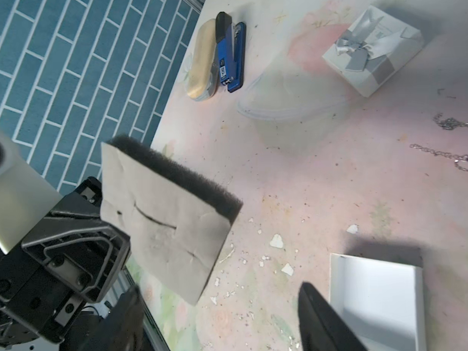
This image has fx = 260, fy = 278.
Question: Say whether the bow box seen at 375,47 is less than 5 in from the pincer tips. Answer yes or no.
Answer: no

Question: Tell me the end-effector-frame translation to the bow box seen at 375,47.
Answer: right 7.2 in, up 2.1 in and forward 9.8 in

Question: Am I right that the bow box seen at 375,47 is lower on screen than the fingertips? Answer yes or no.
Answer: no

